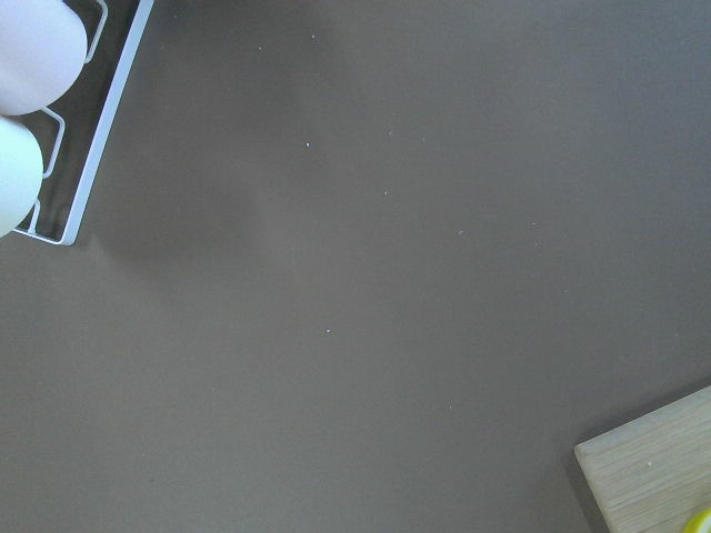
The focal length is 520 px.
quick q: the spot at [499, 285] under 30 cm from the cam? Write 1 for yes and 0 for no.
0
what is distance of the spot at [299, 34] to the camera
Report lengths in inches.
14.4 in
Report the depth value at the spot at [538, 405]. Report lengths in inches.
14.2 in
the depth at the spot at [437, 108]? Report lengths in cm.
36.2 cm
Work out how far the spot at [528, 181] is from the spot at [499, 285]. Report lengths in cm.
7.5 cm
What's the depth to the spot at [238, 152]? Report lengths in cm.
36.8 cm
